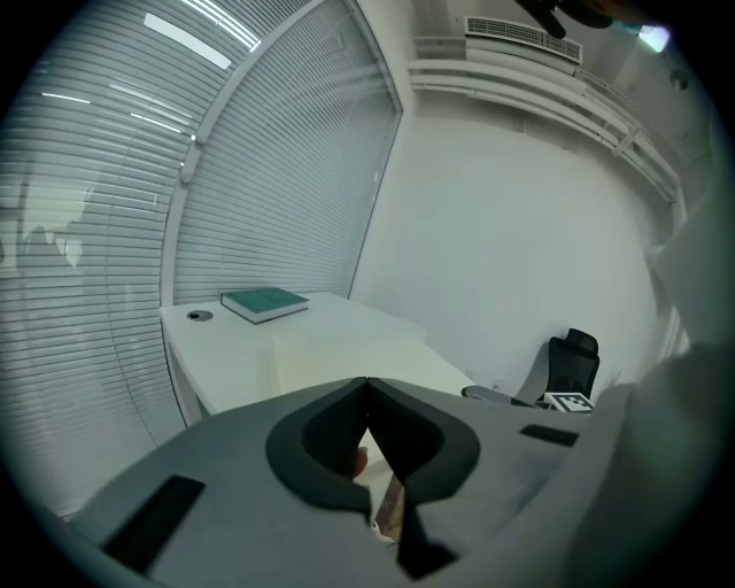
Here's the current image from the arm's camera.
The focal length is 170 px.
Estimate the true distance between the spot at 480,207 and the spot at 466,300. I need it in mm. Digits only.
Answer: 744
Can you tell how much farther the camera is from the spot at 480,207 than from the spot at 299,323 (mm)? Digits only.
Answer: 636
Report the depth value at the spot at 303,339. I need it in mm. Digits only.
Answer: 414
